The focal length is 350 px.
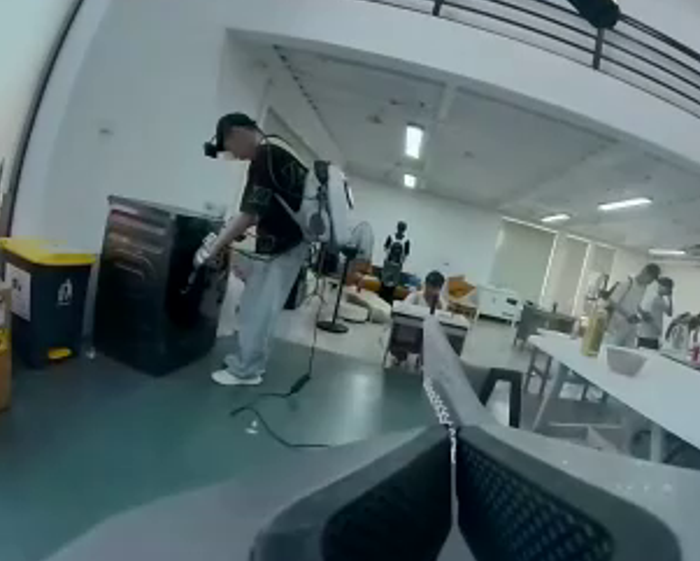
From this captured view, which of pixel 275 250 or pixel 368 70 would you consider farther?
pixel 368 70

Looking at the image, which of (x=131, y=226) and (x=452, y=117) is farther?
(x=452, y=117)

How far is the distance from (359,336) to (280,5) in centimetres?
334.4

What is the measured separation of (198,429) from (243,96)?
299.5 cm

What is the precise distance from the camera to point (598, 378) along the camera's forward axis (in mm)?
676

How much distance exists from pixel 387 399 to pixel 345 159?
515.3 cm

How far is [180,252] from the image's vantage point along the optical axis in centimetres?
177.2

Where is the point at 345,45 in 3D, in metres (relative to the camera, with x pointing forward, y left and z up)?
(2.410, 0.113, 1.787)

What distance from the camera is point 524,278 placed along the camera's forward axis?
17.140 ft

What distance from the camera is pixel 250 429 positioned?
1568mm

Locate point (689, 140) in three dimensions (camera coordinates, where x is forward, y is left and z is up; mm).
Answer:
(1945, -2815, 1198)

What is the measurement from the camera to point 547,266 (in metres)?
5.140

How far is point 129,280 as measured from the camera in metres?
1.756

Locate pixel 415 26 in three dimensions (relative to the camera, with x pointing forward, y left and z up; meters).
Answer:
(2.297, -0.408, 1.954)

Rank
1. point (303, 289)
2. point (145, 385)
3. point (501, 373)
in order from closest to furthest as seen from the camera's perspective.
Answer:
point (501, 373)
point (145, 385)
point (303, 289)

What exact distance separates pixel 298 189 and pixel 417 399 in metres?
1.488

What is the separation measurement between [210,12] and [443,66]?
72.12 inches

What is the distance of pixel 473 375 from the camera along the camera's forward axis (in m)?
0.979

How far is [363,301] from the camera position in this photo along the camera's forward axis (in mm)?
5152

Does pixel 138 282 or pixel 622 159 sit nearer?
pixel 138 282

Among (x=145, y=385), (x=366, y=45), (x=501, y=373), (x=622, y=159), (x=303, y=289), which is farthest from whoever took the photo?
(x=303, y=289)

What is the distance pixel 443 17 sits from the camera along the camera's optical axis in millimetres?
2394

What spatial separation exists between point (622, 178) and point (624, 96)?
1.796m
